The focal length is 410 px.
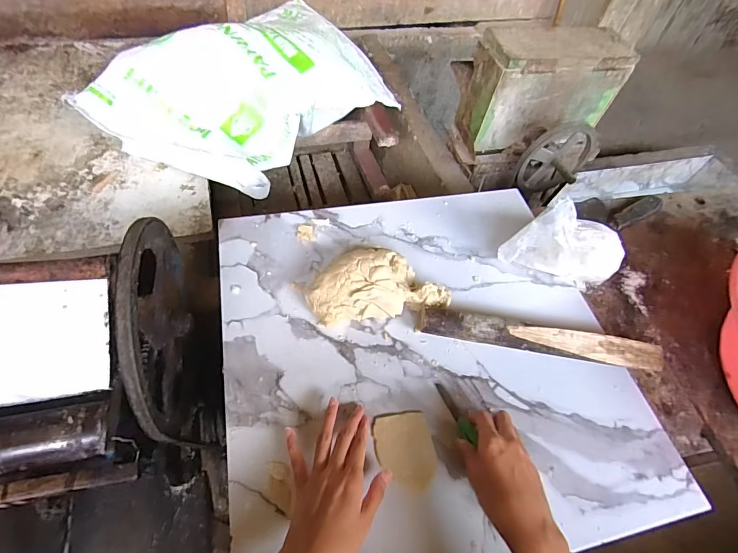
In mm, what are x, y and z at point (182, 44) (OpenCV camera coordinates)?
(-399, -495, 869)

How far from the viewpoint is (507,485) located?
1.176 feet

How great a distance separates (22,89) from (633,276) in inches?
55.53

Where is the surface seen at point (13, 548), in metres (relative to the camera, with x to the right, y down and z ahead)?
(-0.465, 0.356, 0.532)

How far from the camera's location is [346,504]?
0.361m

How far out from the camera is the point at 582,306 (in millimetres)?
573

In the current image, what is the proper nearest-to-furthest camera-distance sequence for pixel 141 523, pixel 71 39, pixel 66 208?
pixel 141 523, pixel 66 208, pixel 71 39

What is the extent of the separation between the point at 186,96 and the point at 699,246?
103.2cm

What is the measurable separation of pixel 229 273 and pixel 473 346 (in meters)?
0.336

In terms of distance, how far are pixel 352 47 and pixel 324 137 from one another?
238 millimetres

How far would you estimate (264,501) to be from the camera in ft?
1.329

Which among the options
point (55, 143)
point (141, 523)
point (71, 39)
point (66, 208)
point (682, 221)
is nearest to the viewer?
point (141, 523)

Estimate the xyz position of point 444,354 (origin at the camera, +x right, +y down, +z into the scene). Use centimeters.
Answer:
(9.5, 9.8, 51.2)

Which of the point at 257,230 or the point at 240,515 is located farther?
the point at 257,230

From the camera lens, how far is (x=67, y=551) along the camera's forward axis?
1.774 feet

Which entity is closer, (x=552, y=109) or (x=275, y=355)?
(x=275, y=355)

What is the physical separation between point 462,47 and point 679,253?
1236 millimetres

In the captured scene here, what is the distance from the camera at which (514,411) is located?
0.477 metres

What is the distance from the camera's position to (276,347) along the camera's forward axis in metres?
0.499

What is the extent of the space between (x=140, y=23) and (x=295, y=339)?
125.5cm

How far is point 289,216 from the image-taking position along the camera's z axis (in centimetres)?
61.9

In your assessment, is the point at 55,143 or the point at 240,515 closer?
the point at 240,515

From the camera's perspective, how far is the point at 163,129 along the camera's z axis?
883 millimetres
